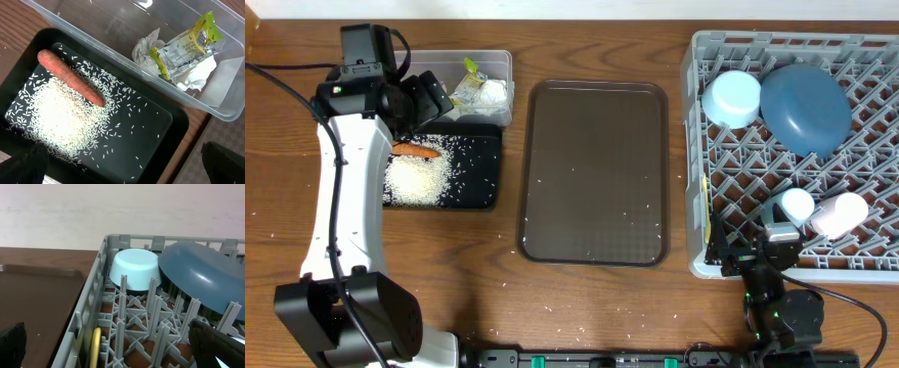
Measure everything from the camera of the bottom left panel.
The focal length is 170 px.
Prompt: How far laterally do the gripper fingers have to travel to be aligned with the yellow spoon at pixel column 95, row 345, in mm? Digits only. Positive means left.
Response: 14

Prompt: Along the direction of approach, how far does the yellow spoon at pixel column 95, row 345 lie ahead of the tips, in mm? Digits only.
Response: 107

